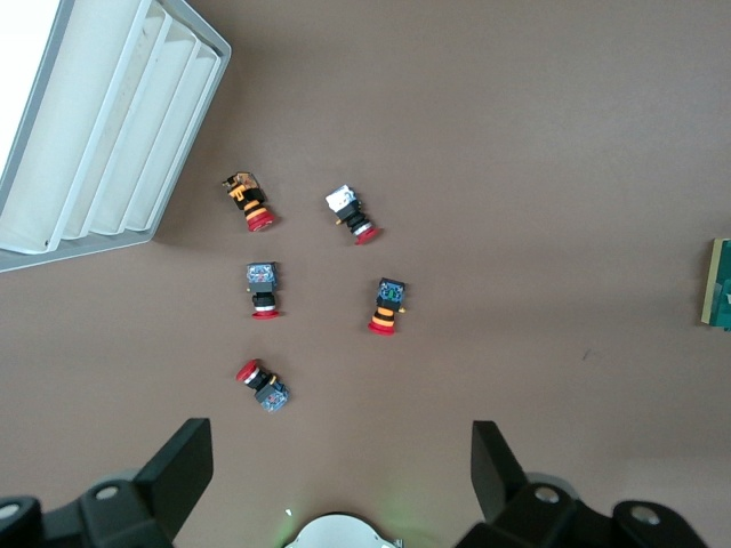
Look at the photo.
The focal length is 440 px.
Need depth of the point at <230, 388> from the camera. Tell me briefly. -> The depth at the point at <230, 388> is 67.1 centimeters.
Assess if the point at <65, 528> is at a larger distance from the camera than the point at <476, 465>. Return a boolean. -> false
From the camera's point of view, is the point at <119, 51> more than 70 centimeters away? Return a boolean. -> false
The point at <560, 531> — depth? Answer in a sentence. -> The range from the camera to the point at <560, 531> is 9.3 centimeters.
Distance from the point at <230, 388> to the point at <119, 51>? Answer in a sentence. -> The estimated distance from the point at <230, 388> to the point at <119, 51> is 46.4 centimeters.
